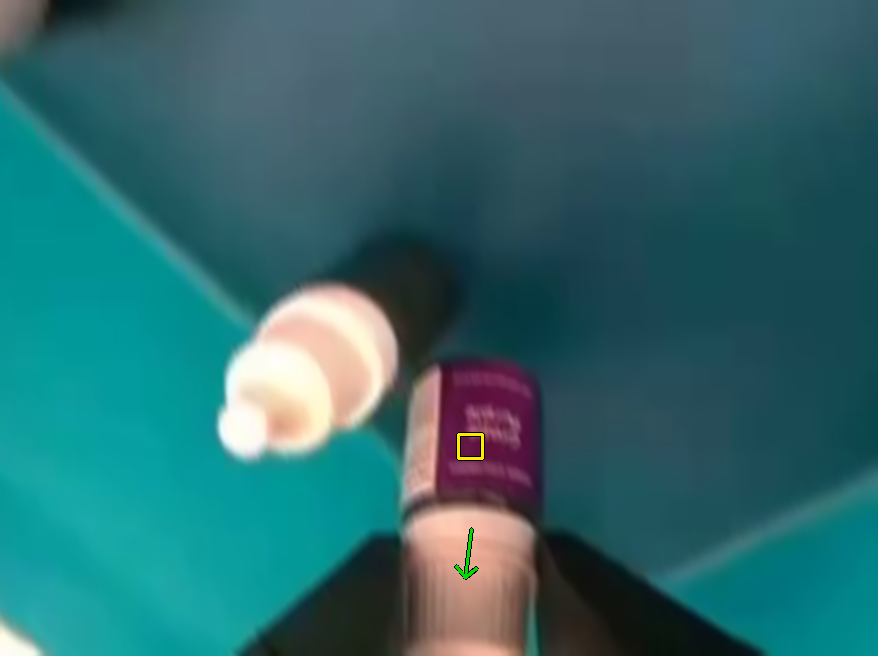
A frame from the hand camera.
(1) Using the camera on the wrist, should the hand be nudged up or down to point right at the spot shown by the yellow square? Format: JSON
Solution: {"answer": "up"}
